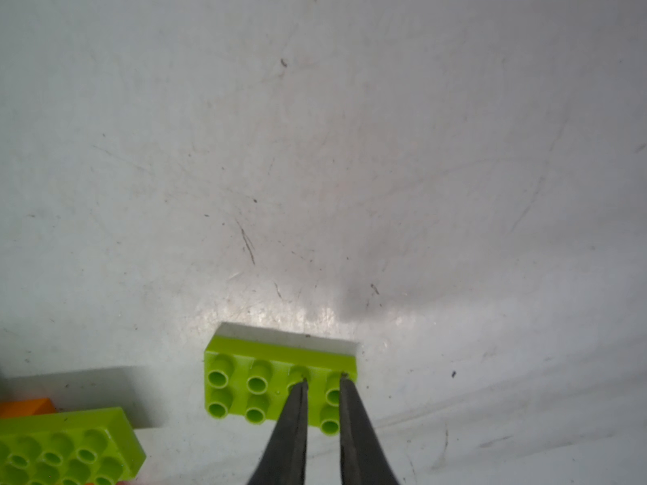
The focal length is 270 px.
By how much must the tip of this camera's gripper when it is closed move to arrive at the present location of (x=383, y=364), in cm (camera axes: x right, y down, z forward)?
(2.6, 0.0, 2.7)

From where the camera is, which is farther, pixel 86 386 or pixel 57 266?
pixel 86 386

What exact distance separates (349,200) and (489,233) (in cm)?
5.5

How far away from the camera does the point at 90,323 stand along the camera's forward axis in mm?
120

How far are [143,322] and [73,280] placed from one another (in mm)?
31

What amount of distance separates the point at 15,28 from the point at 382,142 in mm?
122

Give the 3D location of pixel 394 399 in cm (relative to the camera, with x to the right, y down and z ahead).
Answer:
(3.4, 6.9, 12.8)

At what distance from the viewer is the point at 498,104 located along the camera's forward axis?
0.089m

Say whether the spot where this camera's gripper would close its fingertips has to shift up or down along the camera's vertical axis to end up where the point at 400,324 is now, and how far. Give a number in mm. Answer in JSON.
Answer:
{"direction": "up", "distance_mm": 18}

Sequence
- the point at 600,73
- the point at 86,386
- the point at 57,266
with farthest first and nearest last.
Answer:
the point at 86,386
the point at 57,266
the point at 600,73

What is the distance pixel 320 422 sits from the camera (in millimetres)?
113

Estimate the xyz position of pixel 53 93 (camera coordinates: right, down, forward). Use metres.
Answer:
(-0.091, -0.047, 0.092)

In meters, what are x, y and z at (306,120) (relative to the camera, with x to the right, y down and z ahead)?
(-0.006, -0.038, 0.092)

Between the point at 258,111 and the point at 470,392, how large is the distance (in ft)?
0.468

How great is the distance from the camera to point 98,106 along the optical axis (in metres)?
0.093

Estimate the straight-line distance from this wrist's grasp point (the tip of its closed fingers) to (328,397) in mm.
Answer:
17

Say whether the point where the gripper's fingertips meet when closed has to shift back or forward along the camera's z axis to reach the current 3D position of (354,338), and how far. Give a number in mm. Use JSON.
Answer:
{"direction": "forward", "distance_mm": 23}

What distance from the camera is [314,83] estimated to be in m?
0.089

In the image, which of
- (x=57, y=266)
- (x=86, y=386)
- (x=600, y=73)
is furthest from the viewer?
(x=86, y=386)

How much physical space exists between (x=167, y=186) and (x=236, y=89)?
41 mm

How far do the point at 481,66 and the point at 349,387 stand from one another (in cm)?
10.4

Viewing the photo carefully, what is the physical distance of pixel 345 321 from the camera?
116 mm

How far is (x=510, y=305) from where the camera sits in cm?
11.1

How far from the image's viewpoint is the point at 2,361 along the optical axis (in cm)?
12.8

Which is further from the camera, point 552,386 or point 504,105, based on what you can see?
point 552,386

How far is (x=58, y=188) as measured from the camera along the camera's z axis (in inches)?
3.99

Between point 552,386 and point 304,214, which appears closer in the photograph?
point 304,214
